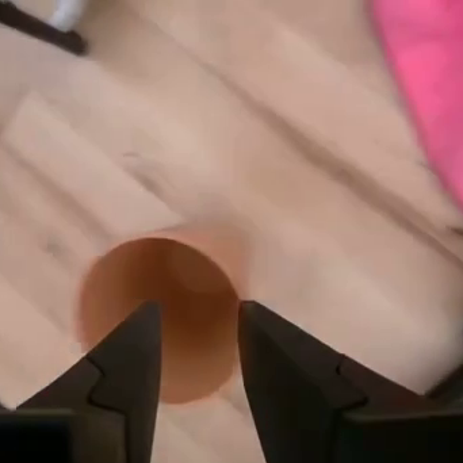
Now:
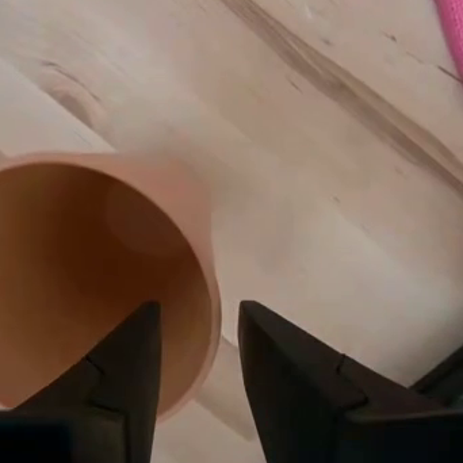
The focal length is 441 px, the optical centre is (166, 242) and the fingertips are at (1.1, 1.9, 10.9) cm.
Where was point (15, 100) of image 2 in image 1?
[107, 180]
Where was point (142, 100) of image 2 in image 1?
[199, 182]
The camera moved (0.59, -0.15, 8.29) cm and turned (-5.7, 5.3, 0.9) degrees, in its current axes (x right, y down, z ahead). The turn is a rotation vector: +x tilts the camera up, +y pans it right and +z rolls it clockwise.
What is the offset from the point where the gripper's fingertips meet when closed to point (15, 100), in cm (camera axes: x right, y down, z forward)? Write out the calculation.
Match in image 1: (107, 180)
Lens distortion: small
Without the rotation = (107, 180) rotated by (5.7, -5.3, -0.9) degrees = (62, 134)
Disparity in x = 62 - 15 = 47 px
Pixels from centre = 62 - 166 = -104 px
Depth = (focal length * move right - pixels from centre * move ahead) / disparity = (441 * 0.59 - (-104) * 8.29) / 47 = (260.19 - (-862.16)) / 47 = 1122.35 / 47 = 23.9 cm
Right of the camera = (x - centre x) * depth / focal length = (15 - 166) * 23.9 / 441 = -8.2 cm
Down from the camera = (y - centre y) * depth / focal length = (100 - 242) * 23.9 / 441 = -7.7 cm
Offset = (right, down, depth) - fingertips = (-8.2, -7.7, 23.9) - (1.1, 1.9, 10.9) = (-9.3, -9.6, 13.0) cm
Between the fingers? no
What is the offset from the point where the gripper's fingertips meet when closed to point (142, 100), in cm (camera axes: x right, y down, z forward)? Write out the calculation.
Match in image 1: (199, 182)
Lens distortion: small
Without the rotation = (199, 182) rotated by (5.7, -5.3, -0.9) degrees = (157, 137)
Disparity in y = 137 - 100 = 37 px
Pixels from centre = 137 - 242 = -105 px
Depth = (focal length * move down - pixels from centre * move ahead) / disparity = (441 * (-0.15) - (-105) * 8.29) / 37 = (-66.15 - (-870.45)) / 37 = 804.3 / 37 = 21.7 cm
Right of the camera = (x - centre x) * depth / focal length = (142 - 166) * 21.7 / 441 = -1.2 cm
Down from the camera = (y - centre y) * depth / focal length = (100 - 242) * 21.7 / 441 = -7.0 cm
Offset = (right, down, depth) - fingertips = (-1.2, -7.0, 21.7) - (1.1, 1.9, 10.9) = (-2.3, -8.9, 10.8) cm
Between the fingers? no
